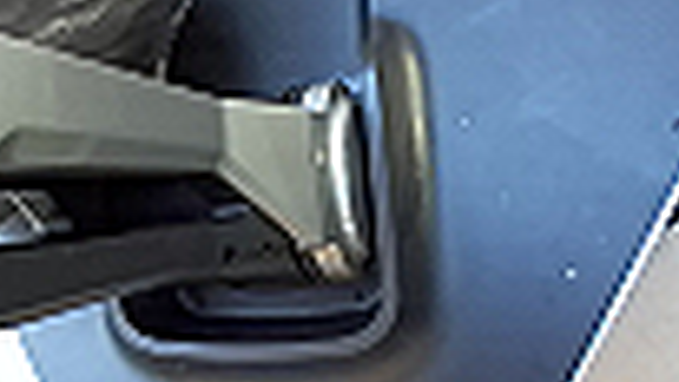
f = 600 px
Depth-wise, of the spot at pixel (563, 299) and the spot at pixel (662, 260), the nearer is the spot at pixel (563, 299).
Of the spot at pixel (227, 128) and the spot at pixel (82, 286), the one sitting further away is the spot at pixel (227, 128).
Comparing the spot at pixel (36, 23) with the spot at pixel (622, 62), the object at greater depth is the spot at pixel (622, 62).
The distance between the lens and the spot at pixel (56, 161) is 167 mm.
